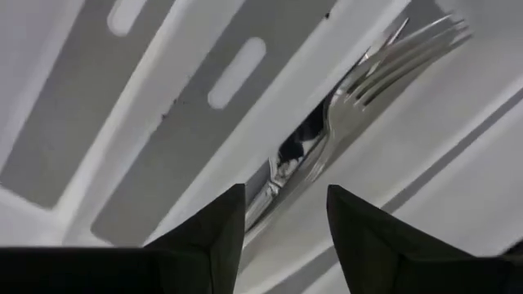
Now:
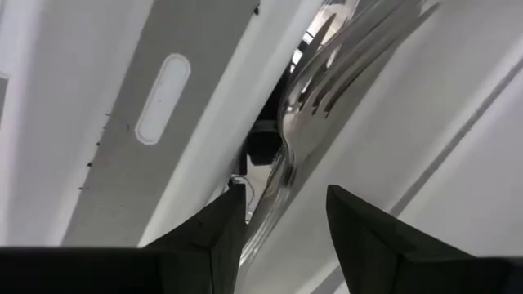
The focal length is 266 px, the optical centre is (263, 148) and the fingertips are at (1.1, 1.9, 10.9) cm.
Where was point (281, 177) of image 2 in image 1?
[318, 153]
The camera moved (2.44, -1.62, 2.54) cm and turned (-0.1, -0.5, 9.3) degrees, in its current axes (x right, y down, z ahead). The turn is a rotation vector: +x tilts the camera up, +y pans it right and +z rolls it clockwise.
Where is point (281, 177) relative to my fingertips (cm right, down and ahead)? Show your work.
In image 1: (318, 153)
Lens distortion: small
With the camera's turn undone = (318, 153) rotated by (0.1, 0.5, -9.3) degrees = (320, 143)
Disparity in x = 320 - 281 = 39 px
Pixels from centre = 320 - 263 = 57 px
Depth = (focal length * move right - pixels from centre * move ahead) / disparity = (266 * 2.44 - 57 * 2.54) / 39 = (649.04 - 144.78) / 39 = 504.26 / 39 = 12.9 cm
Right of the camera = (x - centre x) * depth / focal length = (281 - 263) * 12.9 / 266 = 0.9 cm
Down from the camera = (y - centre y) * depth / focal length = (177 - 148) * 12.9 / 266 = 1.4 cm
From the fingertips = (right, down, depth) - fingertips = (0.9, 1.4, 12.9) - (1.1, 1.9, 10.9) = (-0.2, -0.5, 2.0) cm
Between the fingers? no
